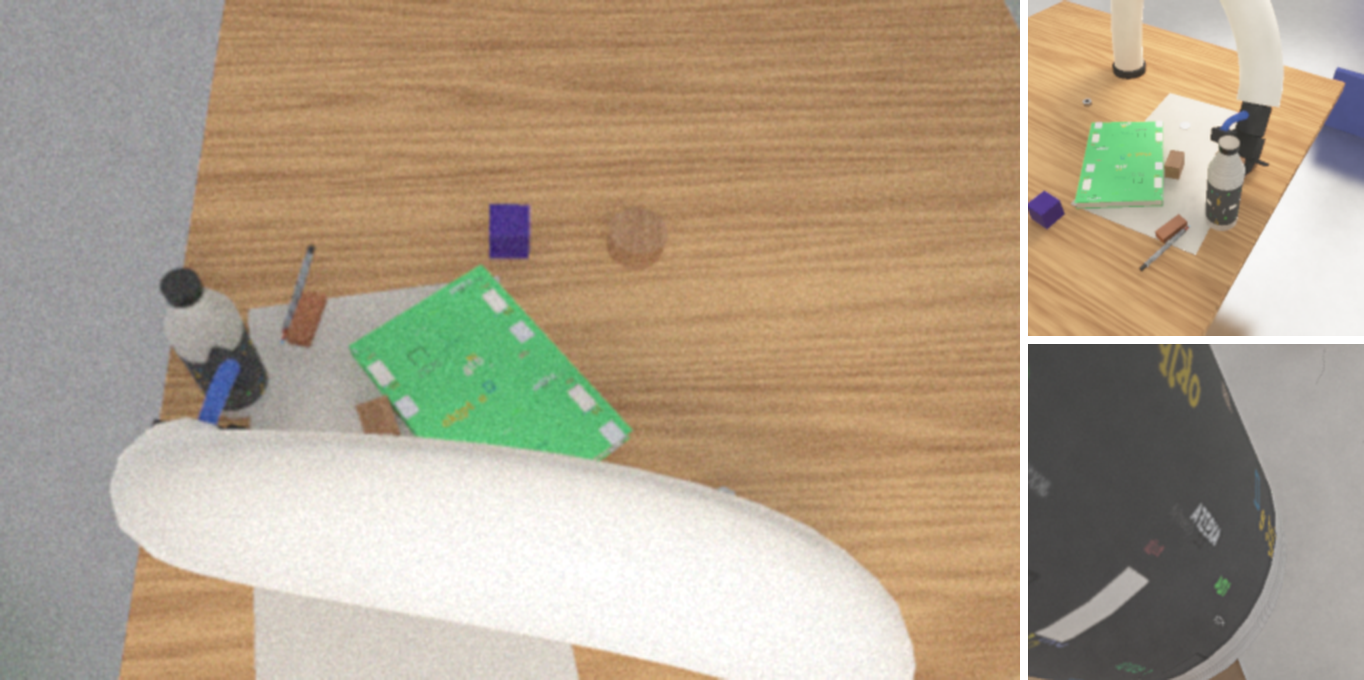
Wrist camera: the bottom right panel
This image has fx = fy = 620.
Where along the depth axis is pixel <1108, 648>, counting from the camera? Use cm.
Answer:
8 centimeters
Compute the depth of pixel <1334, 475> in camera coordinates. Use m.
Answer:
0.13 meters
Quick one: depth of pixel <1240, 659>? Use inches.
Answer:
5 inches
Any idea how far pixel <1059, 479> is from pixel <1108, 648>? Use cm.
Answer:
4 centimeters
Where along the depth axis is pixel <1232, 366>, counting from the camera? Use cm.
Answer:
15 centimeters
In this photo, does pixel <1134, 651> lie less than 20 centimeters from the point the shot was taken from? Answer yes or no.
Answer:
Yes
